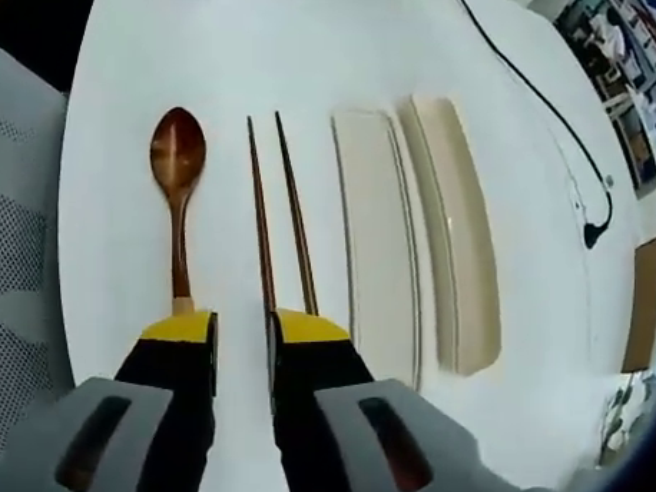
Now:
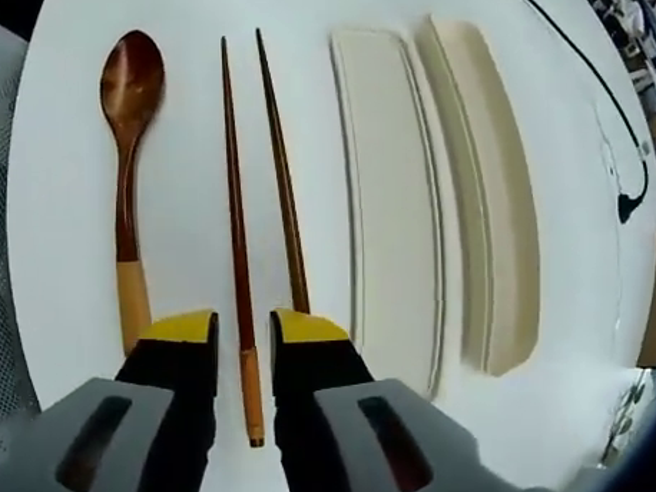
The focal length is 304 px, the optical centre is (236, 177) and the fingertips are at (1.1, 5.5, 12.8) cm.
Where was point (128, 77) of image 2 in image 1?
[176, 150]
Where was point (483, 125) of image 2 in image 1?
[451, 185]
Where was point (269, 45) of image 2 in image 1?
[286, 125]
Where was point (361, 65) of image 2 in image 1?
[356, 142]
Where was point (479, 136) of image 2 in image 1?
[447, 195]
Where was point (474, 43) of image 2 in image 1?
[448, 116]
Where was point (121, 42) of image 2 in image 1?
[167, 117]
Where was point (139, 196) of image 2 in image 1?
[188, 247]
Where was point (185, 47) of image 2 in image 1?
[218, 123]
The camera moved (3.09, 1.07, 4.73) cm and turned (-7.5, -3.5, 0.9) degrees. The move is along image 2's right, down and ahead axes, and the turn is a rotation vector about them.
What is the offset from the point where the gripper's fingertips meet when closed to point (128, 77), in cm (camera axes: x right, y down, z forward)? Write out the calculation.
Same point in image 1: (176, 150)
Lens distortion: too large to triangulate
Estimated depth ≈ 15.2 cm
Right of the camera ≈ -5.9 cm
Down from the camera ≈ -5.5 cm
Offset = (right, down, depth) − fingertips = (-5.9, -5.5, 15.2) − (1.1, 5.5, 12.8) = (-7.0, -11.0, 2.4) cm
Would closing now pinch that exact spot? no
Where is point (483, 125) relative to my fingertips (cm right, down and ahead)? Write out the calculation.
Same point in image 1: (451, 185)
Lens distortion: too large to triangulate
Estimated depth ≈ 14.3 cm
Right of the camera ≈ 15.7 cm
Down from the camera ≈ -3.3 cm
Offset = (right, down, depth) − fingertips = (15.7, -3.3, 14.3) − (1.1, 5.5, 12.8) = (14.6, -8.8, 1.5) cm
Would closing now pinch that exact spot? no
